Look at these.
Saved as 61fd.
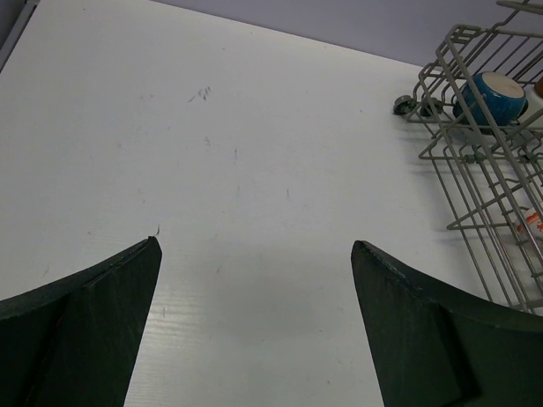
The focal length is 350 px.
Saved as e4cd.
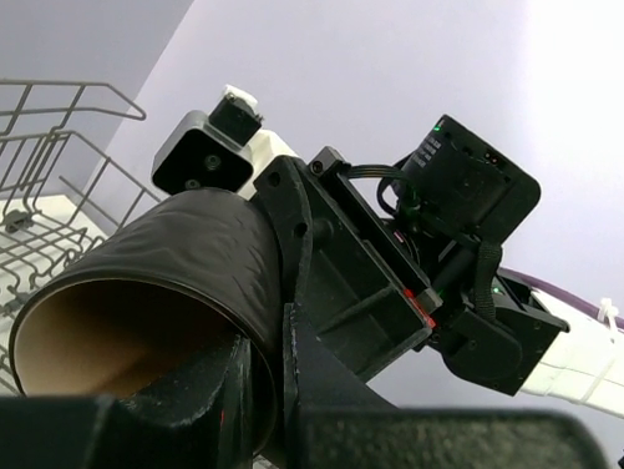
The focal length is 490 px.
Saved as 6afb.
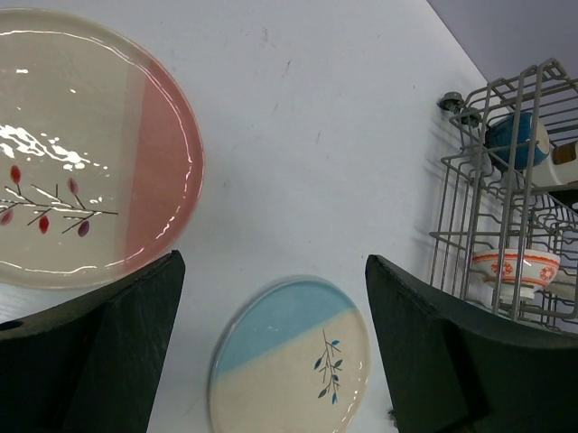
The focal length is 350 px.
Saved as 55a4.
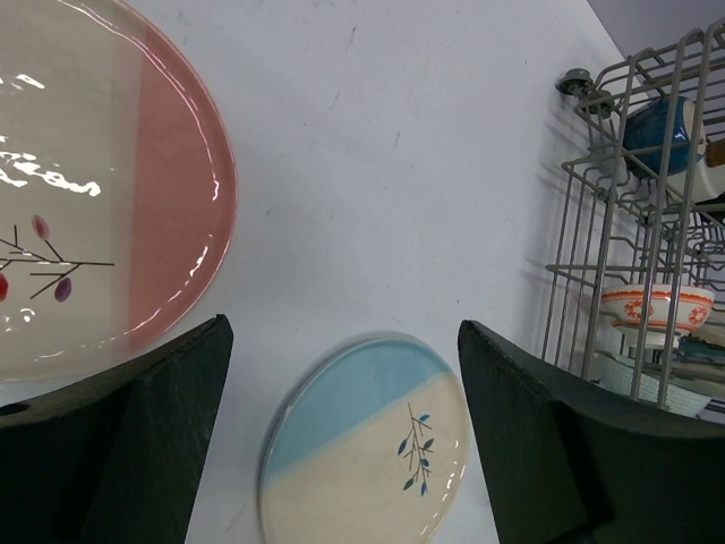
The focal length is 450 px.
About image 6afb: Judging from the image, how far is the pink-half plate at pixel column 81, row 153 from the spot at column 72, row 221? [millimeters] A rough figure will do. ~54 millimeters
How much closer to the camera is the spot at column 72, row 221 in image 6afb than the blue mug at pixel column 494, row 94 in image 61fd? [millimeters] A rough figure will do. 202 millimeters
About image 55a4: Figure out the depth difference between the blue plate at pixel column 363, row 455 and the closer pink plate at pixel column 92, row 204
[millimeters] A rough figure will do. ~123 millimeters
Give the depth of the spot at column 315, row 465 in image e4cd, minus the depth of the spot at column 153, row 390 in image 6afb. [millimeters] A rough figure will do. -88 millimeters
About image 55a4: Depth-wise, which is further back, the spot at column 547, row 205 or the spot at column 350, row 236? the spot at column 547, row 205
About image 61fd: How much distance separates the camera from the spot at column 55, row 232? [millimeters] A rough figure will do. ~349 millimeters
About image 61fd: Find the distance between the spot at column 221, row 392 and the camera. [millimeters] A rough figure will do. ~324 millimeters
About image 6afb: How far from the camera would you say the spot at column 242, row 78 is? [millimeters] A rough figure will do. ~363 millimeters
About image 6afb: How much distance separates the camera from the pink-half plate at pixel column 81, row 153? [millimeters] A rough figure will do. ~276 millimeters
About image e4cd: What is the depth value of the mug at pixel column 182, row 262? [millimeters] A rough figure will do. ~123 millimeters
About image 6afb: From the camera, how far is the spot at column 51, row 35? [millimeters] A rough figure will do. ~265 millimeters
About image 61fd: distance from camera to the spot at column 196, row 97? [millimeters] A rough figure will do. ~477 millimeters
